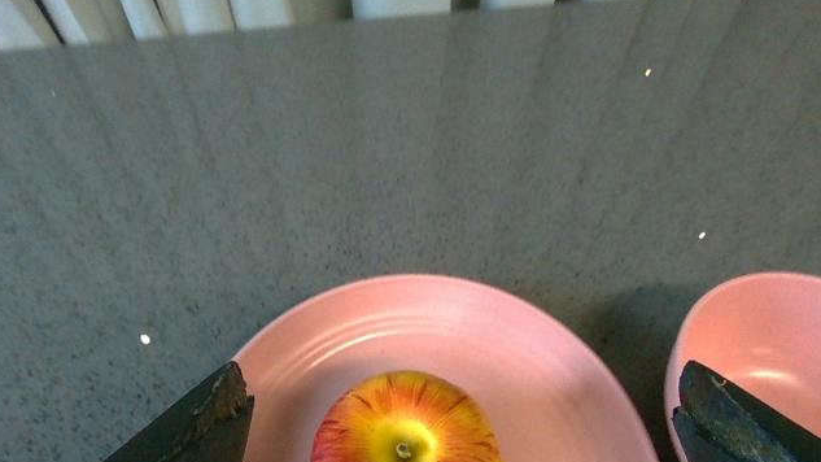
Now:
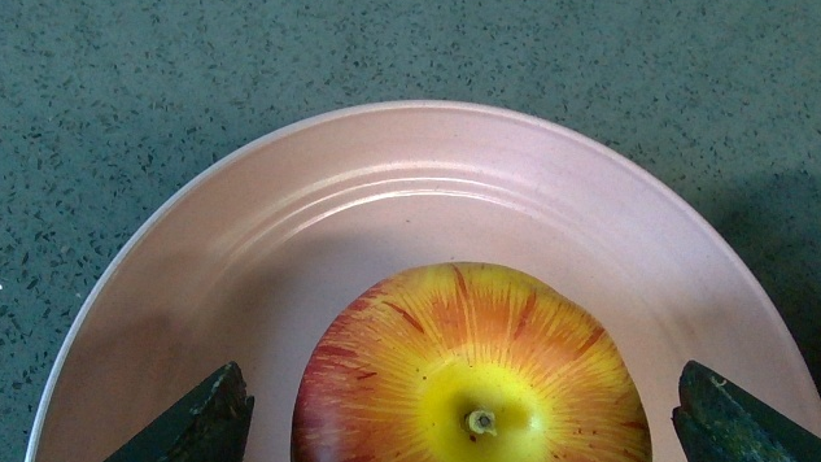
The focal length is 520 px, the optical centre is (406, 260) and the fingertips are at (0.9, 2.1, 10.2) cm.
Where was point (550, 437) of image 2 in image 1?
[437, 453]
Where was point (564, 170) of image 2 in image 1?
[479, 308]
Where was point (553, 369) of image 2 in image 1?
[436, 419]
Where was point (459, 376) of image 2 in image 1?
[390, 428]
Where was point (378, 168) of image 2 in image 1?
[360, 320]
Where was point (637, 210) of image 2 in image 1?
[525, 328]
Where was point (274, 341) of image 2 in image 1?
[300, 434]
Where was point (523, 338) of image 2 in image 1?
[420, 405]
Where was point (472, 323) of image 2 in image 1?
[395, 400]
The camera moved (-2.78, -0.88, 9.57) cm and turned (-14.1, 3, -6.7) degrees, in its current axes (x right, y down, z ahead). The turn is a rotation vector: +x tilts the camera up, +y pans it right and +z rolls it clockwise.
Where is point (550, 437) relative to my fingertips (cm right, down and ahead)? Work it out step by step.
Same point in image 1: (437, 453)
Lens distortion: small
Corrected for the turn = (437, 453) rotated by (14.1, -3, 6.7) degrees = (394, 318)
Parallax in x = 394 − 550 = -156 px
Pixels from centre = 394 − 406 = -12 px
Depth = (focal length × move right − pixels from centre × move ahead) / parallax = (520 × (-2.78) − (-12) × 9.57) / (-156) = (-1445.6 − (-114.84)) / (-156) = -1330.76 / (-156) = 8.5 cm
Right of the camera = (x − centre x) × depth / focal length = (550 − 406) × 8.5 / 520 = 2.4 cm
Down from the camera = (y − centre y) × depth / focal length = (437 − 260) × 8.5 / 520 = 2.9 cm
From the fingertips = (right, down, depth) − fingertips = (2.4, 2.9, 8.5) − (0.9, 2.1, 10.2) = (1.5, 0.8, -1.7) cm
Between the fingers? yes
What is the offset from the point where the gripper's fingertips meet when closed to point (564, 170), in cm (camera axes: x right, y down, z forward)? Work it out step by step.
Same point in image 1: (479, 308)
Lens distortion: small
Corrected for the turn = (479, 308) rotated by (14.1, -3, 6.7) degrees = (453, 186)
Parallax in x = 453 − 564 = -111 px
Pixels from centre = 453 − 406 = 47 px
Depth = (focal length × move right − pixels from centre × move ahead) / parallax = (520 × (-2.78) − 47 × 9.57) / (-111) = (-1445.6 − 449.79) / (-111) = -1895.39 / (-111) = 17.1 cm
Right of the camera = (x − centre x) × depth / focal length = (564 − 406) × 17.1 / 520 = 5.2 cm
Down from the camera = (y − centre y) × depth / focal length = (170 − 260) × 17.1 / 520 = -3.0 cm
From the fingertips = (right, down, depth) − fingertips = (5.2, -3.0, 17.1) − (0.9, 2.1, 10.2) = (4.3, -5.1, 6.9) cm
Between the fingers? no
